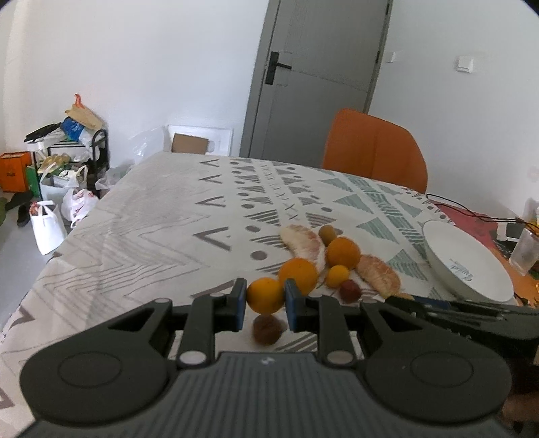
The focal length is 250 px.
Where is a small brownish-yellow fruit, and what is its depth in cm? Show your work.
Position in the image: (339, 273)
Opposite edges: (326, 285), (345, 267)
Apparent size = sqrt((345 - 326)^2 + (285 - 267)^2) = 26 px
True size ≈ 2.8 cm
Depth = focal length * true size / apparent size = 250 * 2.8 / 26 = 26.9 cm
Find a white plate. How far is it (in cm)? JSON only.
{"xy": [465, 265], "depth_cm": 34.2}
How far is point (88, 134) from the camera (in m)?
1.27
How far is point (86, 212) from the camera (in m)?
1.17
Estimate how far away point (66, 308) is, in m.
0.16
